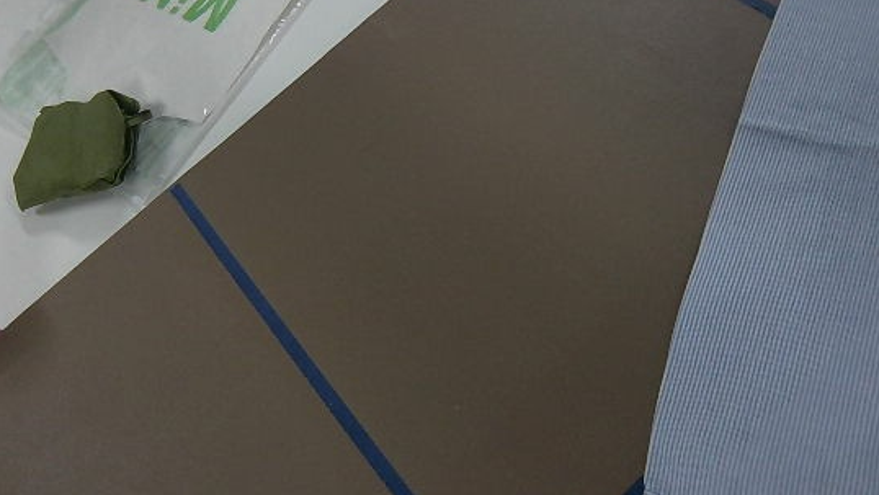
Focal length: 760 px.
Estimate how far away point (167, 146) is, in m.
0.764
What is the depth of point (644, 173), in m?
0.503
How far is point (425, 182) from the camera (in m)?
0.545
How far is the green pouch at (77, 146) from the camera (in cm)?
76.0
